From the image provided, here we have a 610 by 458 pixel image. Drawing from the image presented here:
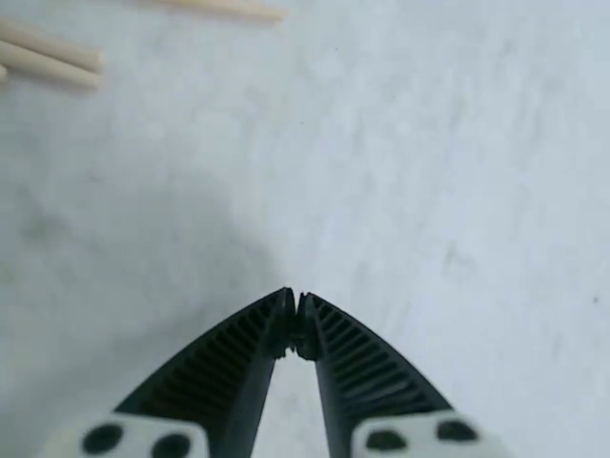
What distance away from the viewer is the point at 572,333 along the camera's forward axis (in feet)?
0.594

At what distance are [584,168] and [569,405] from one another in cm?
10.0

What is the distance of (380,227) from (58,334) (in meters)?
0.103

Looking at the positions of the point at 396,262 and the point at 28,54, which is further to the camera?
the point at 396,262

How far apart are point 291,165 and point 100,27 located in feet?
0.214

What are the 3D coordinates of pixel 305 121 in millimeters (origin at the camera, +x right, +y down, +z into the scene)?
(-3, -35, 140)

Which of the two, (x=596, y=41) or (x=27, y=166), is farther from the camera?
(x=596, y=41)

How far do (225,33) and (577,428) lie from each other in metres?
0.207

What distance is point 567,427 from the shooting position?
0.181 meters

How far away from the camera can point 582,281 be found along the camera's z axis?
18.3 centimetres

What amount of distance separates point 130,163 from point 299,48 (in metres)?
0.064

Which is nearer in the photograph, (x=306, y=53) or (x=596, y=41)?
(x=306, y=53)

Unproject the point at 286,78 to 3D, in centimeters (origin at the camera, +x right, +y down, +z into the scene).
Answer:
(-0.9, -4.8, 13.8)

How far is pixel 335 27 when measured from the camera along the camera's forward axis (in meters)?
0.143

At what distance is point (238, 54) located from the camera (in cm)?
13.2

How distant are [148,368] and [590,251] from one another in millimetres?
178

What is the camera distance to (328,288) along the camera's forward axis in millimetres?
144

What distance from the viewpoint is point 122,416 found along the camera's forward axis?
7.7 centimetres

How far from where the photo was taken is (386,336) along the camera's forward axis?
0.152 m

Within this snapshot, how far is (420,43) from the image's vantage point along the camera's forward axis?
0.506 ft

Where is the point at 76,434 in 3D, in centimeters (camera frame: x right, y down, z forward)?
(-4.0, 3.4, 7.1)
